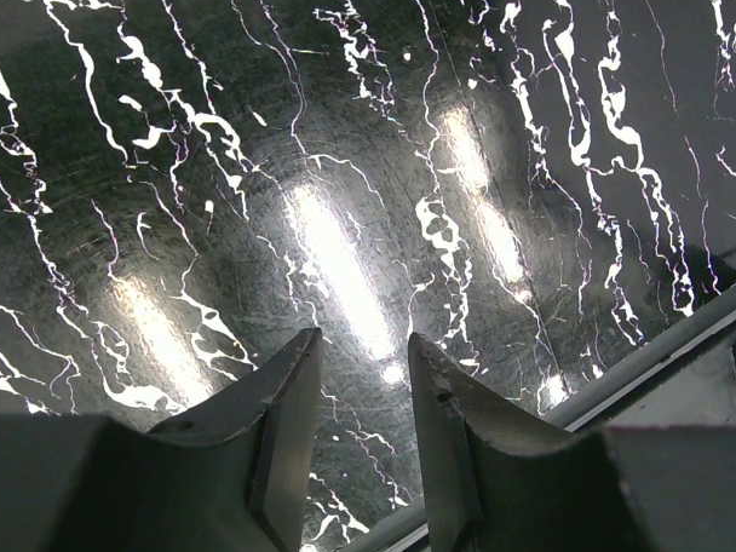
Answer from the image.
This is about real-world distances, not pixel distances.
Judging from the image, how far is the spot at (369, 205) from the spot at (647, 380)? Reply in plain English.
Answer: Close to 30.4 cm.
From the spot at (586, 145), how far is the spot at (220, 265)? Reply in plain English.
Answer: Around 27.6 cm.
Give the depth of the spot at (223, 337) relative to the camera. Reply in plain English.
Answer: It's roughly 29.2 cm from the lens.
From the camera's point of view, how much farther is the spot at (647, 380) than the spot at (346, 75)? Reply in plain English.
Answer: by 12.6 cm
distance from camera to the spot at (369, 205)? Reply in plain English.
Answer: 30.7 cm, roughly.
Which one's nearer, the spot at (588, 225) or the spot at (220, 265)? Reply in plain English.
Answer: I'd say the spot at (220, 265).
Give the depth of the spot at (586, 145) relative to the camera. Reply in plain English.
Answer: 35.0 cm from the camera.
